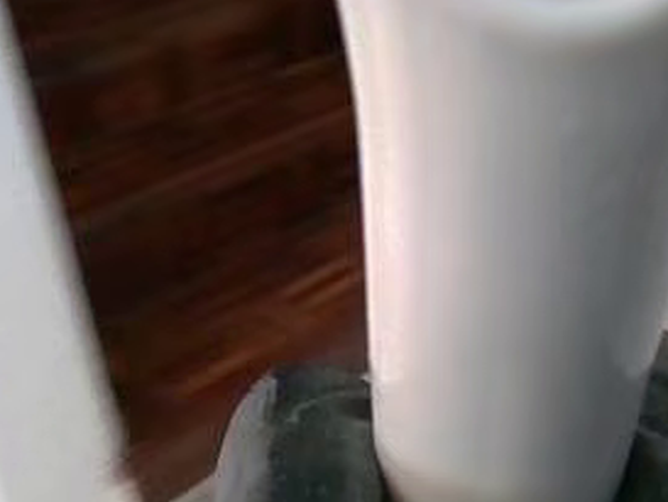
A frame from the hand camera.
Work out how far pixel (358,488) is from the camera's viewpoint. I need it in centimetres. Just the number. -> 7.8
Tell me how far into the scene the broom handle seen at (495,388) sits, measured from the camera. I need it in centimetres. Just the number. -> 6.7
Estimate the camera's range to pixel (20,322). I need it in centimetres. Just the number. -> 96.7
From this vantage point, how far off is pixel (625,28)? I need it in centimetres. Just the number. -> 6.6
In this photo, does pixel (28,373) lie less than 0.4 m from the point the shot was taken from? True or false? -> false
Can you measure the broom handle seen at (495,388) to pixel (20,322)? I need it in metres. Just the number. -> 0.952
